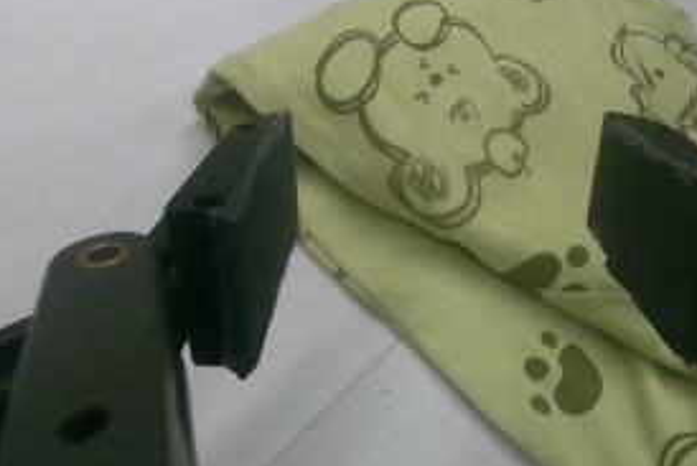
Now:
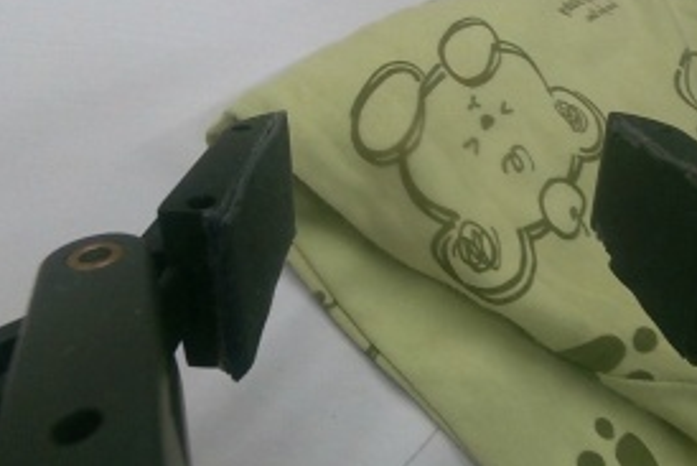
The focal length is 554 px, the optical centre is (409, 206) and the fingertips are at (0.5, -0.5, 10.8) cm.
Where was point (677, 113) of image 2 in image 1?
[612, 77]
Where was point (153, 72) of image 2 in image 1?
[147, 50]
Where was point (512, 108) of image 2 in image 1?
[459, 69]
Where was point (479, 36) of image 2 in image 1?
[429, 12]
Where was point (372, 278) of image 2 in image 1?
[340, 214]
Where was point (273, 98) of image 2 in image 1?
[249, 59]
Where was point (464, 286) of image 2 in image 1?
[417, 215]
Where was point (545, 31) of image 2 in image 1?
[493, 11]
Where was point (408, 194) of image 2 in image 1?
[366, 137]
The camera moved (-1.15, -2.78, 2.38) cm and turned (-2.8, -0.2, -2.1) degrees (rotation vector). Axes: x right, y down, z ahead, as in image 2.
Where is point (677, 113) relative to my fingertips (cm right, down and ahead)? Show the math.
In image 1: (612, 77)
Lens distortion: small
With the camera's turn undone = (612, 77) rotated by (2.8, 0.2, 2.1) degrees = (622, 56)
Shift in y = 56 - 113 = -57 px
Pixels from centre = 56 - 206 = -150 px
Depth = (focal length * move down - pixels from centre * move ahead) / shift = (554 * (-2.78) - (-150) * 2.38) / (-57) = (-1540.12 - (-357)) / (-57) = -1183.12 / (-57) = 20.8 cm
Right of the camera = (x - centre x) * depth / focal length = (677 - 409) * 20.8 / 554 = 10.1 cm
Down from the camera = (y - centre y) * depth / focal length = (113 - 206) * 20.8 / 554 = -3.5 cm
Offset = (right, down, depth) - fingertips = (10.1, -3.5, 20.8) - (0.5, -0.5, 10.8) = (9.6, -3.0, 10.0) cm
Between the fingers? no
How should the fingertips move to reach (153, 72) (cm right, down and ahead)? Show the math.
In image 1: (147, 50)
Lens distortion: small
With the camera's turn undone = (147, 50) rotated by (2.8, 0.2, 2.1) degrees = (152, 11)
Shift in y = 11 - 72 = -61 px
Pixels from centre = 11 - 206 = -195 px
Depth = (focal length * move down - pixels from centre * move ahead) / shift = (554 * (-2.78) - (-195) * 2.38) / (-61) = (-1540.12 - (-464.1)) / (-61) = -1076.02 / (-61) = 17.6 cm
Right of the camera = (x - centre x) * depth / focal length = (153 - 409) * 17.6 / 554 = -8.1 cm
Down from the camera = (y - centre y) * depth / focal length = (72 - 206) * 17.6 / 554 = -4.3 cm
Offset = (right, down, depth) - fingertips = (-8.1, -4.3, 17.6) - (0.5, -0.5, 10.8) = (-8.6, -3.8, 6.8) cm
Between the fingers? no
